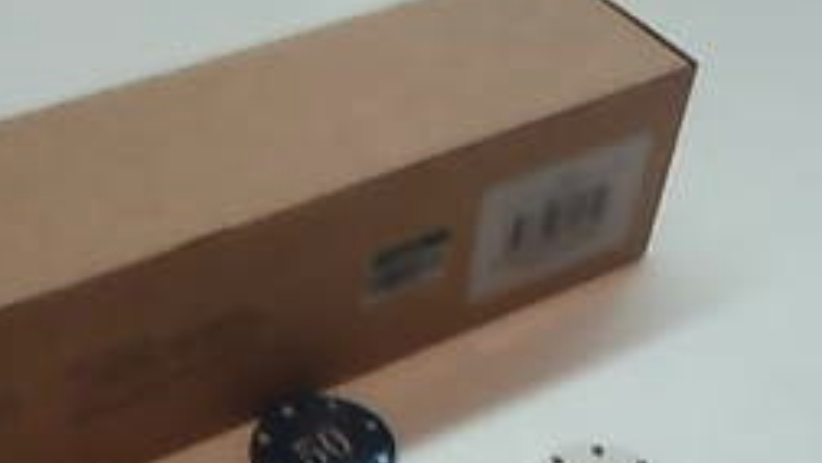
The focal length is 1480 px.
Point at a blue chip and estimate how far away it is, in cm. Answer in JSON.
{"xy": [318, 448], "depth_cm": 39.0}
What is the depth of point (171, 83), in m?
0.385
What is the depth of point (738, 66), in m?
0.534
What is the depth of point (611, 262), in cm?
44.7
